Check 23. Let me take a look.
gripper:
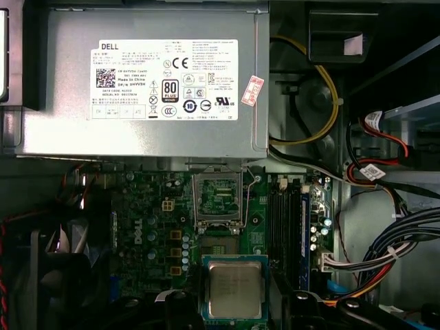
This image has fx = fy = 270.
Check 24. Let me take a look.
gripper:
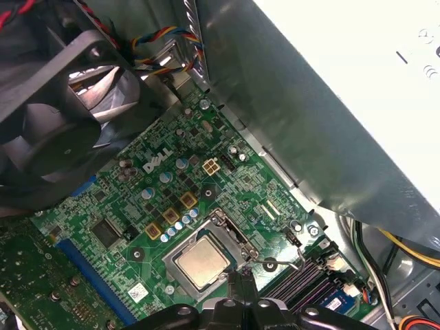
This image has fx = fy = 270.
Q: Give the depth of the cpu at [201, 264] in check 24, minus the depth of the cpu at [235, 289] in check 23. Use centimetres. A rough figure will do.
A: 6 centimetres.
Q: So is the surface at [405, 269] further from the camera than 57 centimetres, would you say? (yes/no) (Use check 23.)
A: No.
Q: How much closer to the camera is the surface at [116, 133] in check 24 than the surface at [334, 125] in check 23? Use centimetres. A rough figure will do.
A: 13 centimetres.
